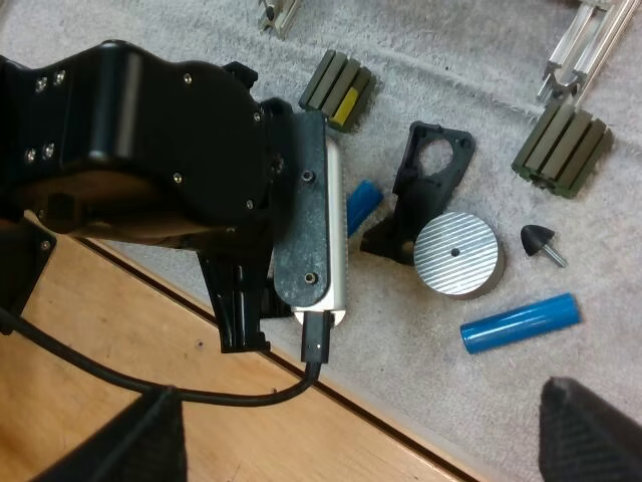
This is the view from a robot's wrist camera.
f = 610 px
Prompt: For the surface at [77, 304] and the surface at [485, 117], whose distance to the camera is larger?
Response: The surface at [77, 304].

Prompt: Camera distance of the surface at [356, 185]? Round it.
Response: 42 cm.

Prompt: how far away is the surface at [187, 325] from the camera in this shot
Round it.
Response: 46 cm.

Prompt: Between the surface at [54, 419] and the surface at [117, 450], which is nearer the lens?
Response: The surface at [117, 450].

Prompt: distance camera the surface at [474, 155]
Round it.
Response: 39 cm.

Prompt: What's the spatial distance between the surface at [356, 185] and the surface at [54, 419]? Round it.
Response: 30 cm.

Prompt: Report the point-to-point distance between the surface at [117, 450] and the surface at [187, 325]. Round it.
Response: 38 cm.

